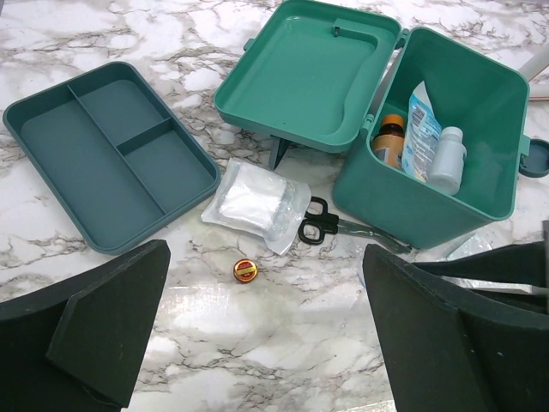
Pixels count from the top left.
* **depth of the spot at pixel [6, 203]:** 35.7cm
* **depth to the spot at pixel [236, 281]:** 36.9cm
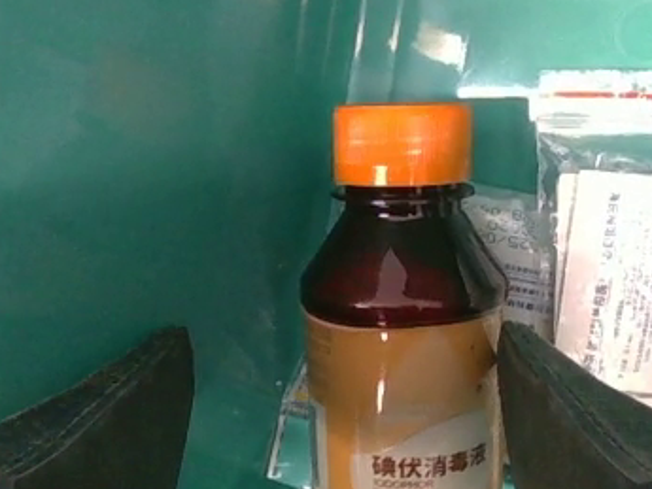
* **depth of the spot at pixel [259, 61]:** 15.6cm
* **depth to the spot at pixel [450, 391]:** 14.4cm
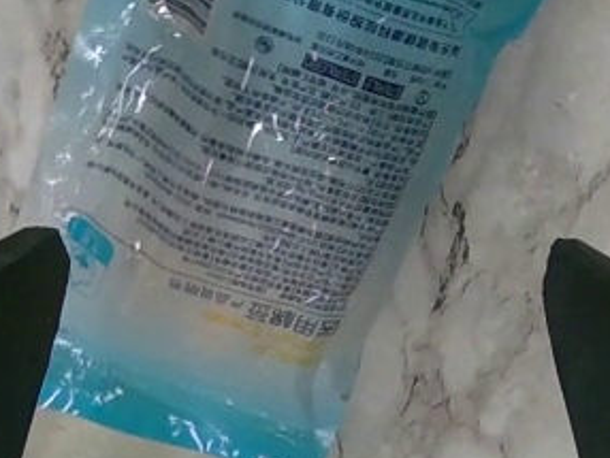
* **depth of the spot at pixel [278, 422]:** 22.3cm
* **depth to the spot at pixel [114, 450]:** 24.3cm
